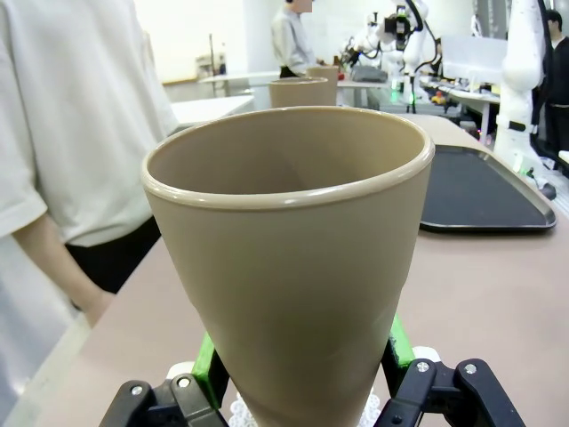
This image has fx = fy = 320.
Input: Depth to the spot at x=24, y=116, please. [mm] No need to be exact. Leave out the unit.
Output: 319
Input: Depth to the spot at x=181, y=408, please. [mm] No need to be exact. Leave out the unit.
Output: 87
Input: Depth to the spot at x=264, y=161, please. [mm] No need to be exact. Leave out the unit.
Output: 126
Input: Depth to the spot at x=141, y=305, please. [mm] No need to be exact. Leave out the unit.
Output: 276
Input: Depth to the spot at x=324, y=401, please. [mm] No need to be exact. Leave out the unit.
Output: 106
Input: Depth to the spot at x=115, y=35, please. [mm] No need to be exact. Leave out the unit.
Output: 427
